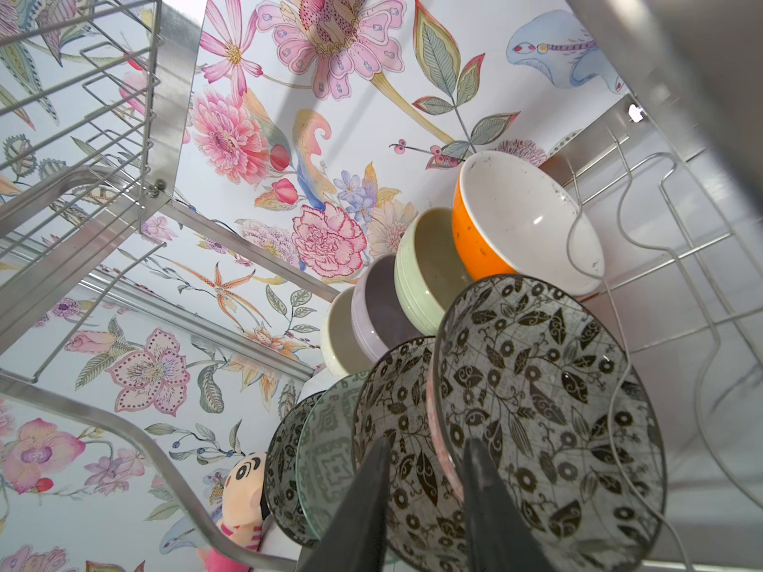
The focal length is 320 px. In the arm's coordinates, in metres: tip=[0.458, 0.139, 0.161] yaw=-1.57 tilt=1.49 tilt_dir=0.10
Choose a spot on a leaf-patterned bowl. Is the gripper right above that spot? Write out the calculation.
Leaf-patterned bowl: at (528, 364)
Going straight down, the gripper lands at: (603, 534)
Offset right in the image ≈ 0.000 m
Offset up in the image ≈ 0.075 m
Image right, in the arm's axes = (cos(yaw), sin(yaw)) = (cos(-1.57), sin(-1.57)) = (0.001, -1.000)
Image up, in the arm's axes = (-sin(yaw), cos(yaw)) = (1.000, 0.001)
Move = offset right × image right + offset up × image up = 0.000 × (0.001, -1.000) + 0.075 × (1.000, 0.001) = (0.075, 0.000) m
New position = tip + move = (0.458, 0.139) + (0.075, 0.000) = (0.533, 0.139) m
Distance to move = √(0.075² + 0.000²) = 0.075 m
Lined up (within 0.02 m)? 0.075 ≥ 0.02, so no
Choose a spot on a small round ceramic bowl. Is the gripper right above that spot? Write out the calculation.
Small round ceramic bowl: at (515, 211)
Going straight down, the gripper lands at: (603, 534)
Offset right in the image ≈ 0.041 m, ignoring height (the point only appears left of the landing spot because of the viewpoint)
Offset up in the image ≈ 0.178 m
Image right, in the arm's axes = (cos(yaw), sin(yaw)) = (cos(-1.57), sin(-1.57)) = (0.001, -1.000)
Image up, in the arm's axes = (-sin(yaw), cos(yaw)) = (1.000, 0.001)
Move = offset right × image right + offset up × image up = 0.041 × (0.001, -1.000) + 0.178 × (1.000, 0.001) = (0.178, -0.041) m
New position = tip + move = (0.458, 0.139) + (0.178, -0.041) = (0.636, 0.098) m
Distance to move = √(0.178² + (-0.041)²) = 0.183 m
Lined up (within 0.02 m)? 0.183 ≥ 0.02, so no
